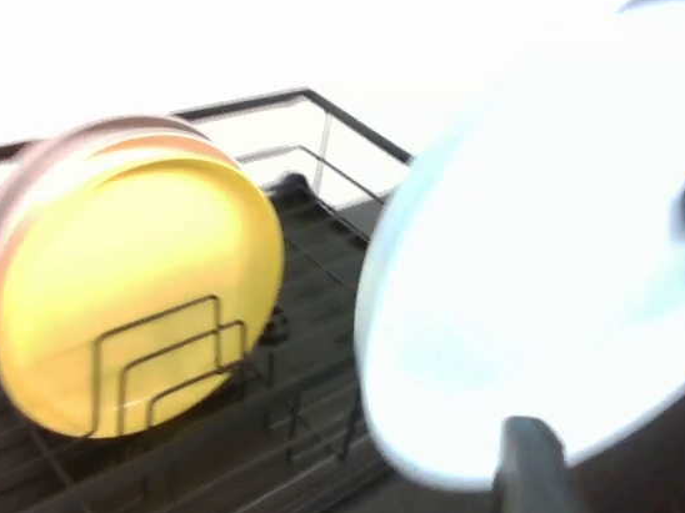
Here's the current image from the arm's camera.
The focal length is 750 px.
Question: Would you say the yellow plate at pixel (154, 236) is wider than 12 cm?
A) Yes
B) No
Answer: A)

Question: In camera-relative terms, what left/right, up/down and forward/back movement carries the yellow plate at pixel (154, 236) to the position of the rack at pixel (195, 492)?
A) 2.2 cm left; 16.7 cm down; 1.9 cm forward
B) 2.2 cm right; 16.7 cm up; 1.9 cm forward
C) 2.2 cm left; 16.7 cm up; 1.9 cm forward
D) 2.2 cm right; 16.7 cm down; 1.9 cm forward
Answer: D)

